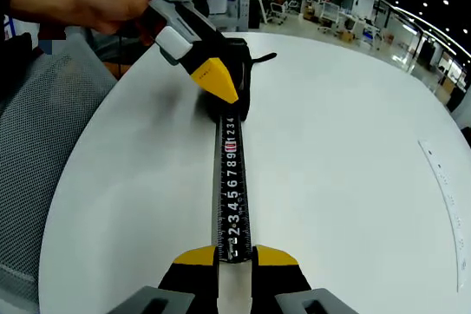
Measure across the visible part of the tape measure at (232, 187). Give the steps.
Physical span ≈ 2.2 cm
Edges: (217, 189), (246, 186)
Apparent span = √((246 - 217)² + (189 - 186)²) = 29 px
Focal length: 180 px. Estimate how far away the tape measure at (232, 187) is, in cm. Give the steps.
Depth = focal length × physical span / apparent span = 180 × 2.2 / 29 = 13.7 cm
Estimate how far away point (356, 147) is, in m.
0.20
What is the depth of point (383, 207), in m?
0.15
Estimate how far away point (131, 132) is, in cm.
20.6
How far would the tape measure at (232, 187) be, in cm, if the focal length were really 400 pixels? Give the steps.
Depth = focal length × physical span / apparent span = 400 × 2.2 / 29 = 30.3 cm
